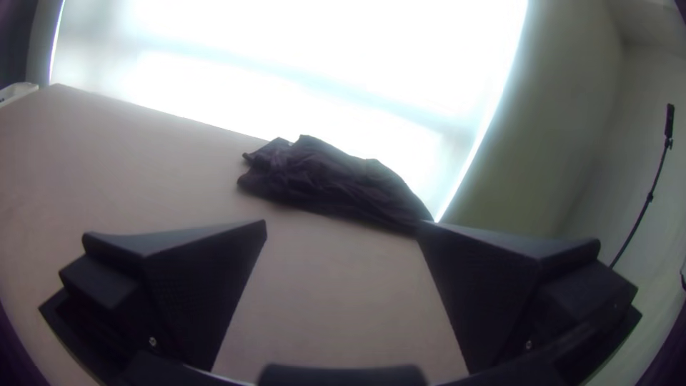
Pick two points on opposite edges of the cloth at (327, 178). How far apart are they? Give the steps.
Real span ≈ 35.0 cm
Opposite edges: (242, 156), (423, 203)
Span in the image = √((423 - 242)² + (203 - 156)²) = 187 px
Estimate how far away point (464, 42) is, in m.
0.600
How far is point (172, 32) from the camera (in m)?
0.511
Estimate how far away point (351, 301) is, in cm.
22.5
